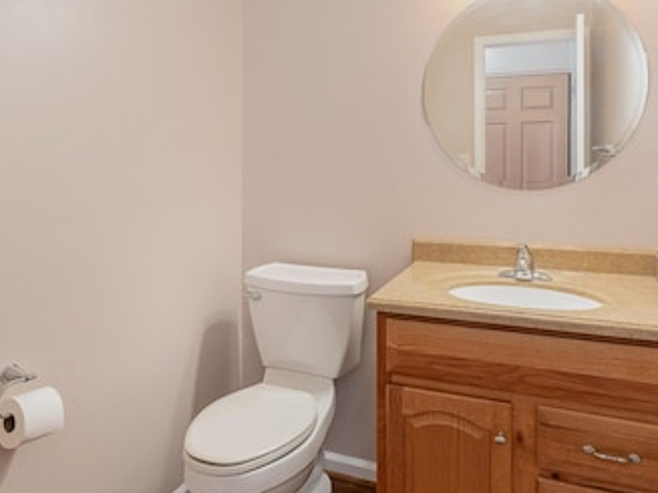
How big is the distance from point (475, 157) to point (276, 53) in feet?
3.09

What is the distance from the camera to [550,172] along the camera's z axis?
173cm

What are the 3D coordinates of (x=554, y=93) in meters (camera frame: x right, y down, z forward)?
(0.81, -0.55, 1.70)

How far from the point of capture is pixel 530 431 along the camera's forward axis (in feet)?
4.41

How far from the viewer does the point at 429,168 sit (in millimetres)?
1880

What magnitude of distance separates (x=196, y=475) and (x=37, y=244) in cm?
75

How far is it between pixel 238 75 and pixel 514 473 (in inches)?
68.3

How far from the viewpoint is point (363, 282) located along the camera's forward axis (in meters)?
1.85

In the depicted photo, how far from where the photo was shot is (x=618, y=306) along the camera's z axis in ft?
4.46

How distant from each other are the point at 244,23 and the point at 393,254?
1184 mm

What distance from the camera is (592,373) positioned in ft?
4.15

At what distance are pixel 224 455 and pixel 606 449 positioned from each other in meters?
0.97

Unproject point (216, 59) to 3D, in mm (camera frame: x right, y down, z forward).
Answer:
(-457, -770, 1932)

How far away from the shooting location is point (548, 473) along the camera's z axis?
1.35m

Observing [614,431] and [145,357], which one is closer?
[614,431]

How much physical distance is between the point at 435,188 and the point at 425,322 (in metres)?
0.66

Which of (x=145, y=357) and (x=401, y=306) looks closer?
(x=401, y=306)

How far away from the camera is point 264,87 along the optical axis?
2073 millimetres

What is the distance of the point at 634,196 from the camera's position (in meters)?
1.65

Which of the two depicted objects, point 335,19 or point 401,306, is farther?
point 335,19

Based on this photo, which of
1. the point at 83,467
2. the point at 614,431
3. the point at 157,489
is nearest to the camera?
the point at 614,431

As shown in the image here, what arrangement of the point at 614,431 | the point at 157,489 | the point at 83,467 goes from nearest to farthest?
the point at 614,431
the point at 83,467
the point at 157,489

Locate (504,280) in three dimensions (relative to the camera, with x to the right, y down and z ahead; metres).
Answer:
(0.59, 0.10, 1.69)
